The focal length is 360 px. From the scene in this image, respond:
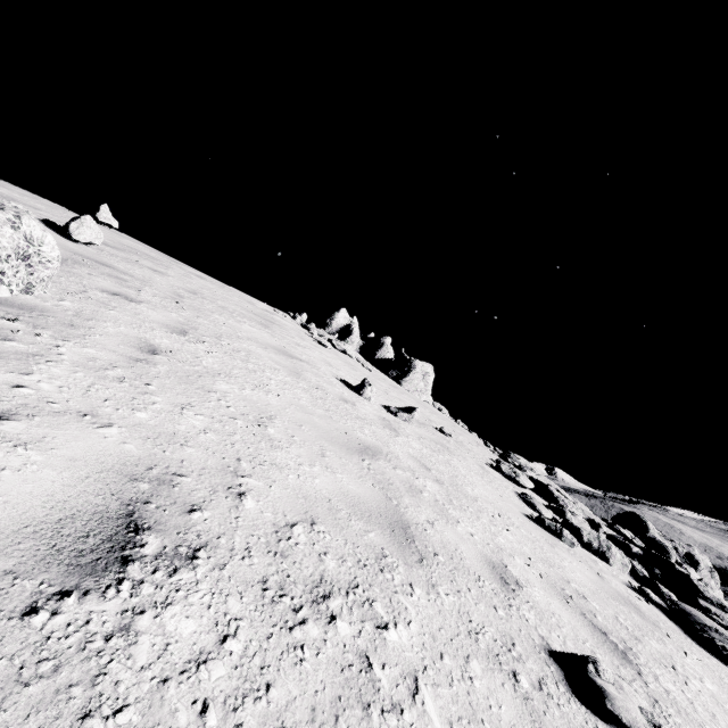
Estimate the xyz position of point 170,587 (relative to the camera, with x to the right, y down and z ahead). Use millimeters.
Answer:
(-777, 896, 1459)

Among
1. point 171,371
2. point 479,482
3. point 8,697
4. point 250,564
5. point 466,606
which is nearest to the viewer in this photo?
point 8,697

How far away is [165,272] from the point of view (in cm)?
982

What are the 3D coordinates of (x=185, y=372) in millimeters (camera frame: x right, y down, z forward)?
(-1916, 92, 3918)

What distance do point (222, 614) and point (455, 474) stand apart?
18.2 ft

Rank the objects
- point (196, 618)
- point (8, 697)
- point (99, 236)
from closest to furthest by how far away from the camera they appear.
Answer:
point (8, 697) < point (196, 618) < point (99, 236)

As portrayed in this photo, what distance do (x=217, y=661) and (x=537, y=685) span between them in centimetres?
193

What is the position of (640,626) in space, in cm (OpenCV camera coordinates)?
(324, 307, 426)

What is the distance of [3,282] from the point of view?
3.31 metres

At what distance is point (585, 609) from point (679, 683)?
82 cm

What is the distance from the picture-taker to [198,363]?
4418 millimetres

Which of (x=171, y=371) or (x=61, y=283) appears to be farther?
(x=61, y=283)

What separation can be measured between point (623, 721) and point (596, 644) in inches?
45.1

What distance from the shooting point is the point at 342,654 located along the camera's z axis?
1.58 meters

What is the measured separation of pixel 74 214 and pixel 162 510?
44.0 ft

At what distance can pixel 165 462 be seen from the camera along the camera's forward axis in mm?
2256

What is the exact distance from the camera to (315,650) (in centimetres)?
154

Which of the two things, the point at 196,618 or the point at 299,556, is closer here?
the point at 196,618

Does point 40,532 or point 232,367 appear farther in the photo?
point 232,367

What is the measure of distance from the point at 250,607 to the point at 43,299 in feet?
13.0

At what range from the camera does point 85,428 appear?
2176 mm

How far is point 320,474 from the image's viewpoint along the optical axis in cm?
328

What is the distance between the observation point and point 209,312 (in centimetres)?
798
